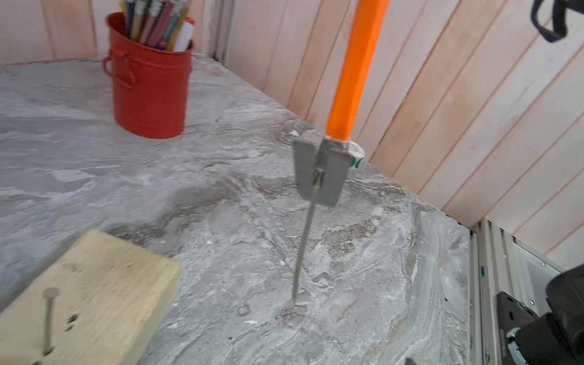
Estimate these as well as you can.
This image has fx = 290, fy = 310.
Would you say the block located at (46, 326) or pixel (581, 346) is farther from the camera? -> Pixel (581, 346)
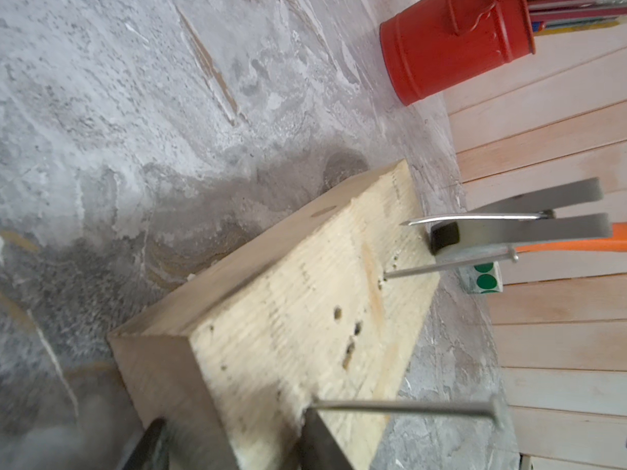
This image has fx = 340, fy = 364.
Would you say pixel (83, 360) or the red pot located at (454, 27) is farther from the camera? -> The red pot located at (454, 27)
